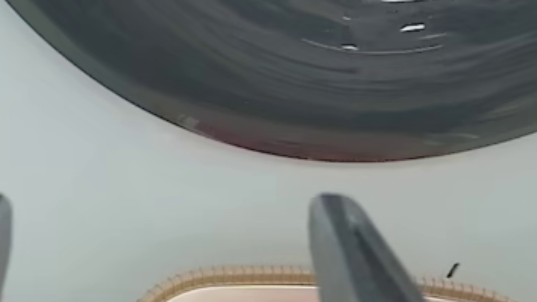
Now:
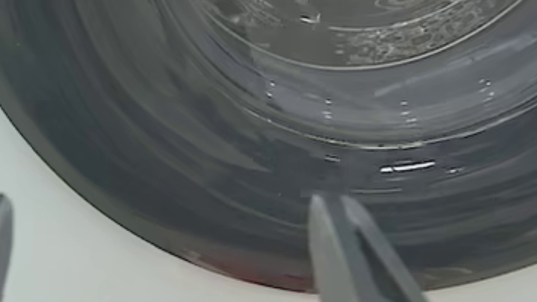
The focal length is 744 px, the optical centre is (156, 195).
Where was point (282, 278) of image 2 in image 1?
[281, 144]
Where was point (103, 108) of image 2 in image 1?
out of view
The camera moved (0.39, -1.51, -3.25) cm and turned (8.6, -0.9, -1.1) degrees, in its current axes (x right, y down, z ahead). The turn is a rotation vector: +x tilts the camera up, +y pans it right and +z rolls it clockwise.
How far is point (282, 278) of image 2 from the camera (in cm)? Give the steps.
Match in image 1: (281, 144)
Lens distortion: small
Corrected for the turn = (281, 144) rotated by (-8.6, 0.9, 1.1) degrees = (293, 258)
Parallax in y = 258 − 278 = -20 px
Pixels from centre = 258 − 195 = 63 px
Depth = (focal length × move down − pixels from centre × move ahead) ÷ parallax = (744 × (-1.51) − 63 × (-3.25)) ÷ (-20) = (-1123.44 − (-204.75)) ÷ (-20) = -918.69 ÷ (-20) = 45.9 cm
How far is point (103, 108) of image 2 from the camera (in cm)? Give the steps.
Match in image 1: out of view, so can't triangulate
Estimated depth ≈ 41.1 cm
